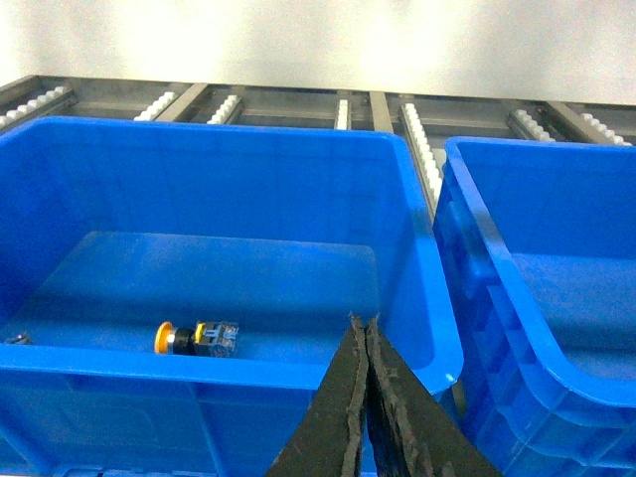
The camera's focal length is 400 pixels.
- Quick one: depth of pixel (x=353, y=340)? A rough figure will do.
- Around 4 inches
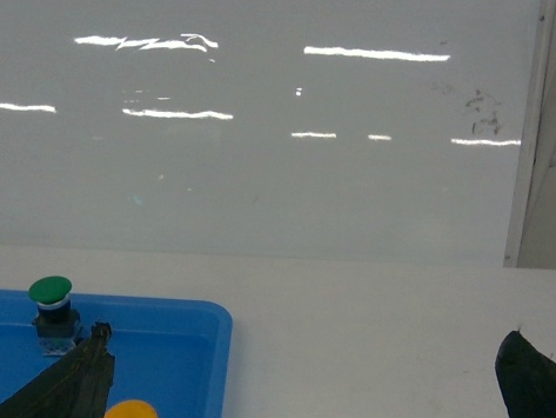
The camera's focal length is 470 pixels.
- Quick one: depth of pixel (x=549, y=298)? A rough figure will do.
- Around 23 inches
